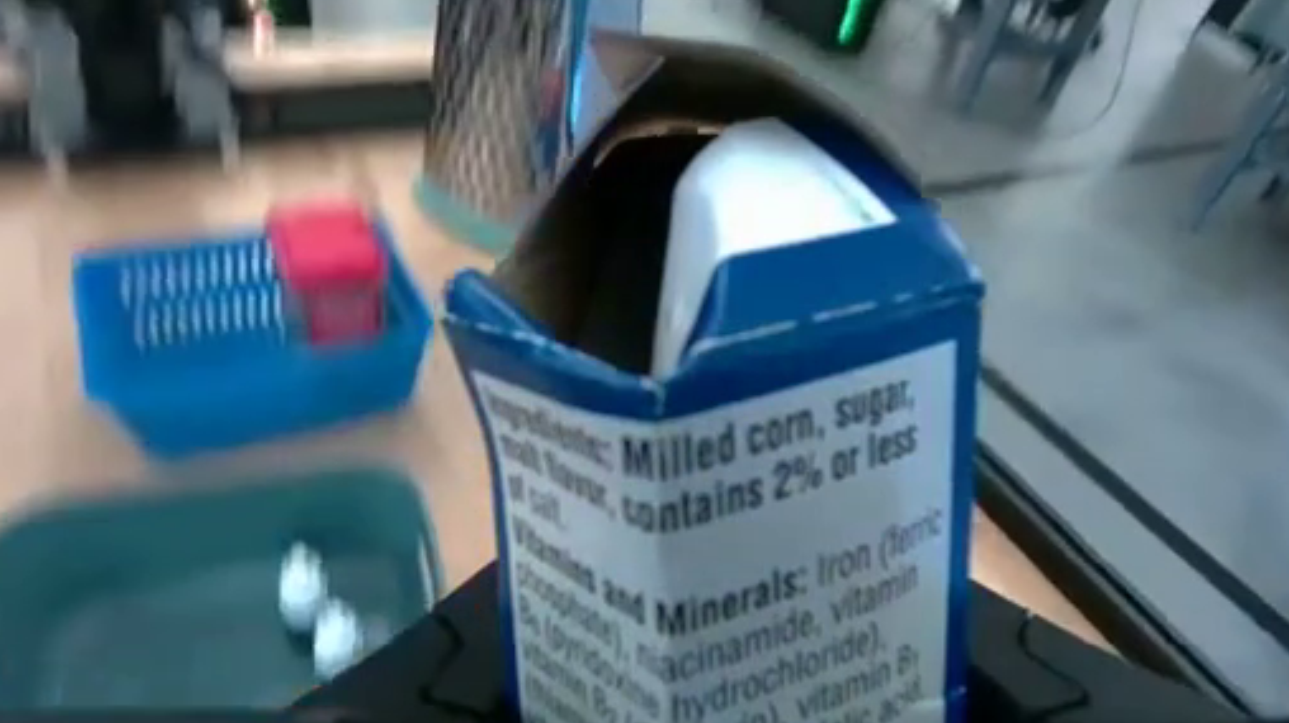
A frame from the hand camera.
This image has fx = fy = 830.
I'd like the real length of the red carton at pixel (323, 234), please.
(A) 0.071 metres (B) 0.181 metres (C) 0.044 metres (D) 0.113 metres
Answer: A
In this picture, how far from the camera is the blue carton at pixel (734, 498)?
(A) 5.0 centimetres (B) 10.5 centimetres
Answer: A
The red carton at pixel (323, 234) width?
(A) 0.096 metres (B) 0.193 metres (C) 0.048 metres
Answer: C
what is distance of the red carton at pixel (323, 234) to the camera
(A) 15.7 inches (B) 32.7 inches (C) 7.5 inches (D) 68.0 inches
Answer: A
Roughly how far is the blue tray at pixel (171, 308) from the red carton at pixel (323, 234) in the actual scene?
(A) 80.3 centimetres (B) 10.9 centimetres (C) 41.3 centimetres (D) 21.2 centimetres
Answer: B
